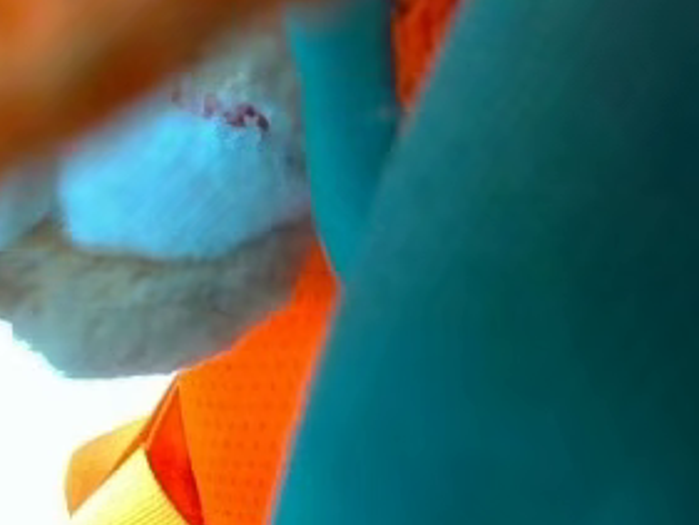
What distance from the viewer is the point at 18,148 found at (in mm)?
76

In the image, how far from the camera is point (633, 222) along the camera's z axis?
2.57 inches

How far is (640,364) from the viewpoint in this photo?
0.216 ft

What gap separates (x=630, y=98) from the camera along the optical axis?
0.066m

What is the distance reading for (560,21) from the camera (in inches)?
2.75

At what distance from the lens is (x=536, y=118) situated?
70 mm

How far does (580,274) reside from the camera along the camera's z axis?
0.067 metres

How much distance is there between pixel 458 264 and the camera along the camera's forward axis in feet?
0.237

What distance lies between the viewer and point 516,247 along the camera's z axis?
0.069 m
